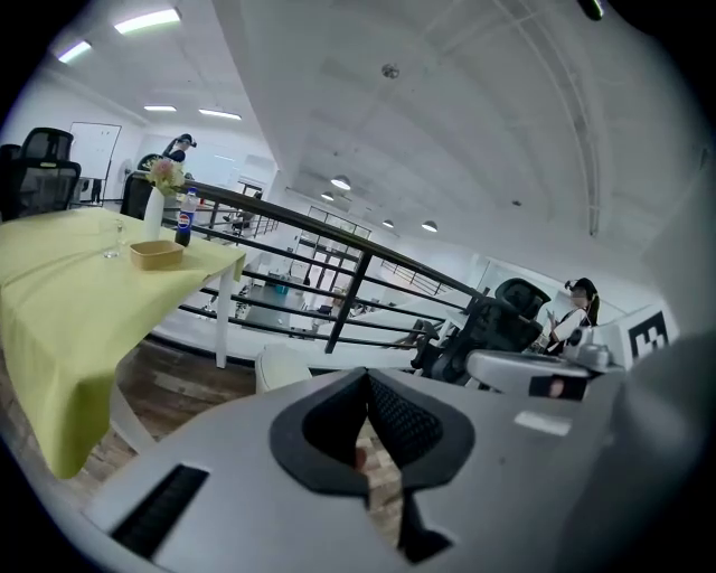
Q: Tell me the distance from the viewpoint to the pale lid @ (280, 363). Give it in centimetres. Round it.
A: 65 cm
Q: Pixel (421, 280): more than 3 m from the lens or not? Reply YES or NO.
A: YES
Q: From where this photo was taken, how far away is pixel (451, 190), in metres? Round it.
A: 3.97 m
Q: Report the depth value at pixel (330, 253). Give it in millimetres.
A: 7098 mm
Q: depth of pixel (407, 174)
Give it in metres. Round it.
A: 4.01 m
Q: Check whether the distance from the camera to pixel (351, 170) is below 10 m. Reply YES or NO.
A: YES
